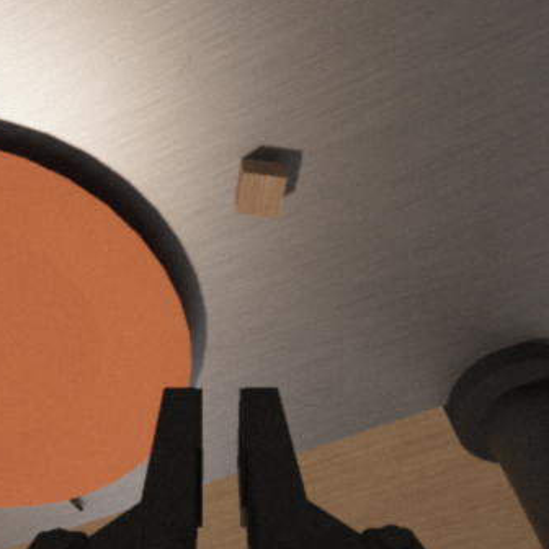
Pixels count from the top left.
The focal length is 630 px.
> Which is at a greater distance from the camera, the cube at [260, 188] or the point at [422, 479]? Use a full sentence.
Of the cube at [260, 188] and the point at [422, 479], the one with the larger depth is the point at [422, 479].
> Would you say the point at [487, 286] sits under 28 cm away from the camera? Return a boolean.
False
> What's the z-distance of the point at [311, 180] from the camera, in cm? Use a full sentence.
From where the picture was taken, the point at [311, 180] is about 34.8 cm away.
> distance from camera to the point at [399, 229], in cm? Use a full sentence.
Looking through the camera, the point at [399, 229] is about 36.8 cm away.
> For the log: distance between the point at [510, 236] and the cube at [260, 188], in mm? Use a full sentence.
As the crow flies, the point at [510, 236] to the cube at [260, 188] is 152 mm.
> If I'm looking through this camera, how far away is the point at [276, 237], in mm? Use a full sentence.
The point at [276, 237] lies at roughly 363 mm from the camera.
